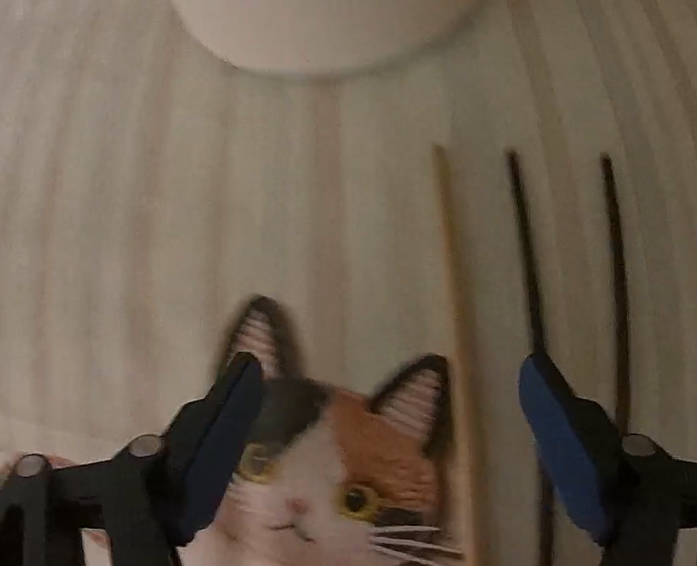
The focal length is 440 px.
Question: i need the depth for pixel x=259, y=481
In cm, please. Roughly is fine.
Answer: 16 cm

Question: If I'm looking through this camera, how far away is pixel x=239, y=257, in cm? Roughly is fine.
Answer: 17 cm

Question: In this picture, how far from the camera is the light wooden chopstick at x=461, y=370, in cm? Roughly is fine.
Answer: 16 cm

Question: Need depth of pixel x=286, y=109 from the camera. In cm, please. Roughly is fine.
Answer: 18 cm

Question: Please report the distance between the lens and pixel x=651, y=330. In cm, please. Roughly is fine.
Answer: 15 cm

